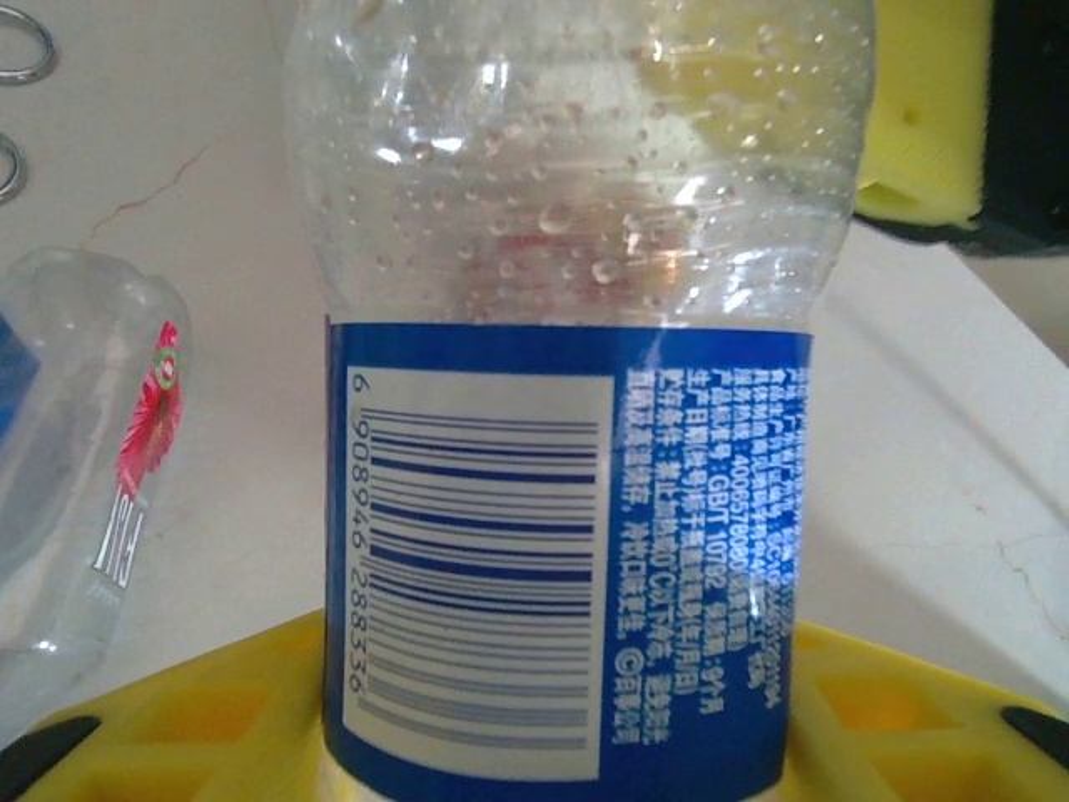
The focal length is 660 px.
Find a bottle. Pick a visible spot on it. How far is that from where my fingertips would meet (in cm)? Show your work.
Where the fingertips would meet: at (546, 644), depth: about 9.4 cm
Bottle: at (577, 204), depth: about 5.5 cm
Forward = object depth - fingertip depth = 5.5 - 9.4 = -3.9 cm
Right of the fingertips: about 0.2 cm
Down from the fingertips: about -5.1 cm
Total distance = sqrt(forward^2 + right^2 + down^2) = sqrt((-3.9)^2 + 0.2^2 + (-5.1)^2) = 6.4 cm
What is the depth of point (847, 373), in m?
0.371
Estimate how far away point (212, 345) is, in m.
0.252
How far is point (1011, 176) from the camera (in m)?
0.105
